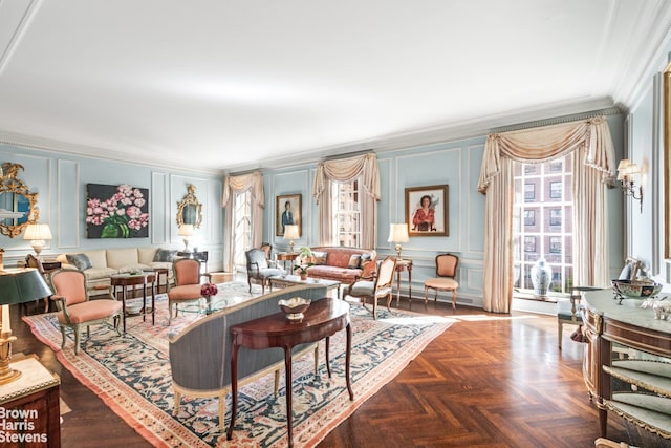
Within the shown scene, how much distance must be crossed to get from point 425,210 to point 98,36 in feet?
15.7

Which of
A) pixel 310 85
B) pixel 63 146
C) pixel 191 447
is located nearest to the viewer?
pixel 191 447

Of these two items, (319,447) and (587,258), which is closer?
(319,447)

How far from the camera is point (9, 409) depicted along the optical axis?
138 centimetres

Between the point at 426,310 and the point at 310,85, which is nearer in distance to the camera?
the point at 310,85

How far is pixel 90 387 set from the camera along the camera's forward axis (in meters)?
2.57

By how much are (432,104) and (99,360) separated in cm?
471

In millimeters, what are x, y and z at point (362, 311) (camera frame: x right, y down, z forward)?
(400, 1301, 4887)

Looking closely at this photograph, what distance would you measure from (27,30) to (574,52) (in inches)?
189

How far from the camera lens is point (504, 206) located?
4.81m

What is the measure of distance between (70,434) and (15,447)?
72 centimetres

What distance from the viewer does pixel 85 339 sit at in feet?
11.9

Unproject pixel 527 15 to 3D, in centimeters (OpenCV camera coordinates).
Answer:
(148, -161, 252)

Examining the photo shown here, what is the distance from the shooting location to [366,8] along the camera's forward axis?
243 cm

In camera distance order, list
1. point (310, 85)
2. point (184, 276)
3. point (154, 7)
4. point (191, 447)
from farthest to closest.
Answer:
point (184, 276) → point (310, 85) → point (154, 7) → point (191, 447)

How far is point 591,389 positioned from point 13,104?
6850mm

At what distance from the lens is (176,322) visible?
423cm

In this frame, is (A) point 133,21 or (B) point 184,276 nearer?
(A) point 133,21

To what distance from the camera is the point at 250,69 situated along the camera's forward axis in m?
3.38

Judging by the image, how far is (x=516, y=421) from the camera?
216 cm

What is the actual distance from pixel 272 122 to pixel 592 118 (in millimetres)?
4340

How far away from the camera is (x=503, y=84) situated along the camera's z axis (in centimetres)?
373

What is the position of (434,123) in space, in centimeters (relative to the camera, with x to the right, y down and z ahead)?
(155, -158, 512)
